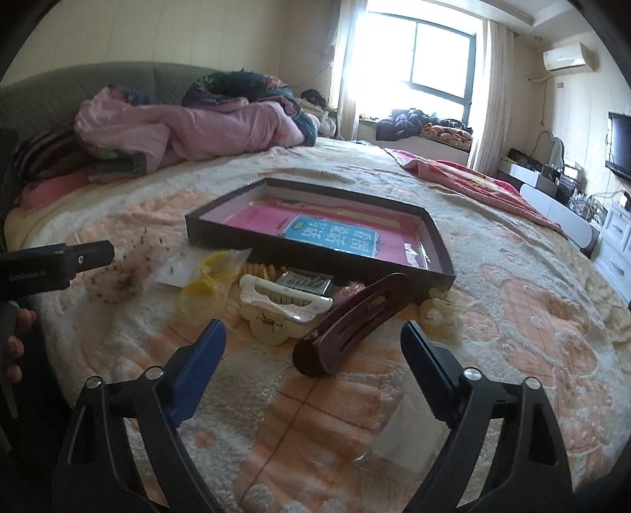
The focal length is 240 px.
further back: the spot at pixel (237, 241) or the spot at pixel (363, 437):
the spot at pixel (237, 241)
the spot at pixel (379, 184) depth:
61.9 cm
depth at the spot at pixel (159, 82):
93.4 cm
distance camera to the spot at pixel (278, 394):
13.1 cm
